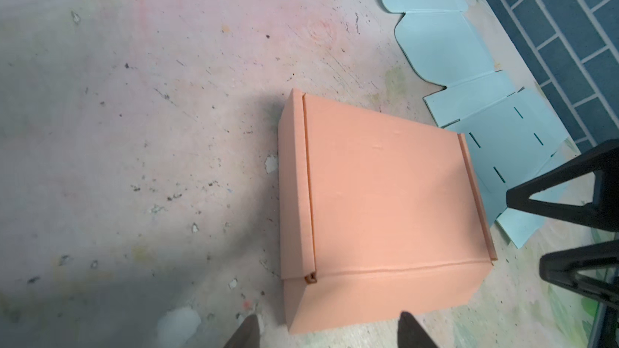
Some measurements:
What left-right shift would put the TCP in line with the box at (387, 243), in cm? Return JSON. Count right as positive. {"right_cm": 3.5}
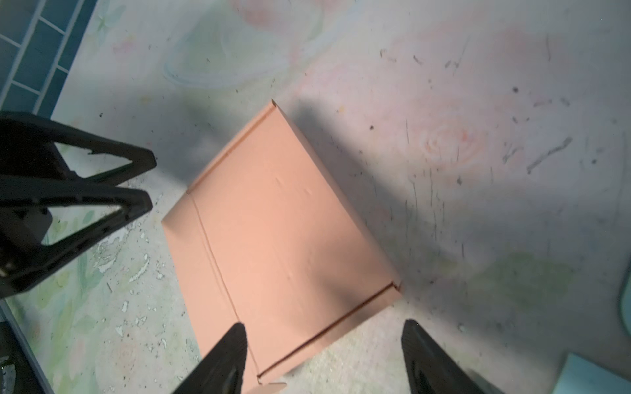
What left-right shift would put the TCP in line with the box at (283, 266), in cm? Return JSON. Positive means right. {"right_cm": -2.2}
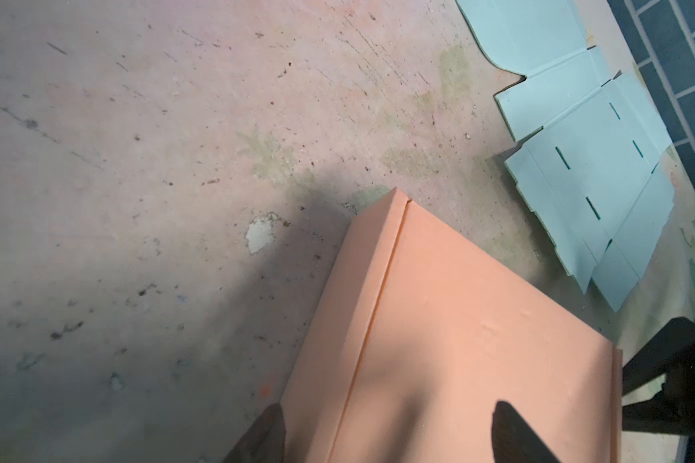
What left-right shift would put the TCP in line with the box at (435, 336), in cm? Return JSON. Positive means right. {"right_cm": 1.8}
